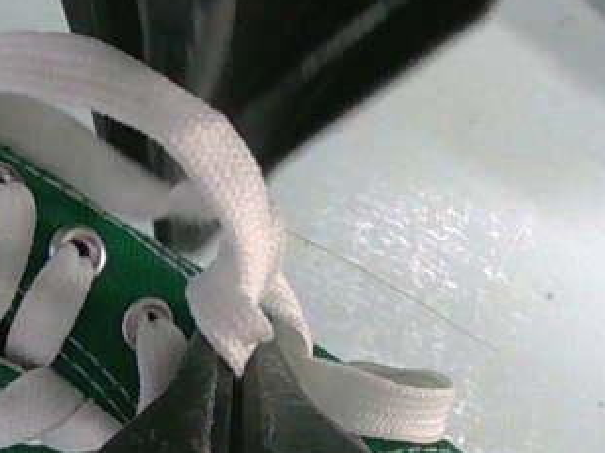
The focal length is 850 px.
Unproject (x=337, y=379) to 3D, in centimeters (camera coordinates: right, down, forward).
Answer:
(0.6, 2.7, 15.1)

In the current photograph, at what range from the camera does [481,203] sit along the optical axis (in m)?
0.294

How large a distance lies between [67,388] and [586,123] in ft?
0.889

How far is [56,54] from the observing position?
4.27 inches

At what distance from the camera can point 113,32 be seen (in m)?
0.125

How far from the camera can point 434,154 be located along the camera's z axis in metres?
0.284

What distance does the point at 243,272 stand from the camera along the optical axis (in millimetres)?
120

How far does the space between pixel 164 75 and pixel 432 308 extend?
0.167 metres

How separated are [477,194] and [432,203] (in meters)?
0.024

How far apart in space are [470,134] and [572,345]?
85 mm

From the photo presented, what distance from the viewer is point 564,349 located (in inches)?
12.08

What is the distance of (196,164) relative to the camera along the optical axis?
11.2 centimetres

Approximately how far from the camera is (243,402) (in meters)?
0.106

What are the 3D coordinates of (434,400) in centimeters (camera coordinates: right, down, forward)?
(2.5, 3.3, 16.2)

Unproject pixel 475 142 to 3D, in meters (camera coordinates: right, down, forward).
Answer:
(0.060, -0.029, 0.299)

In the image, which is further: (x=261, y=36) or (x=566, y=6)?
(x=566, y=6)

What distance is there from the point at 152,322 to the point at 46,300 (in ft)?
0.059

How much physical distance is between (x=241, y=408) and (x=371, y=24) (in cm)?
6.3

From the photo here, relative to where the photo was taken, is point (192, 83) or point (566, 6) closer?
point (192, 83)

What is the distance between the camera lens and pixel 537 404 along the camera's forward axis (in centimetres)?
29.1
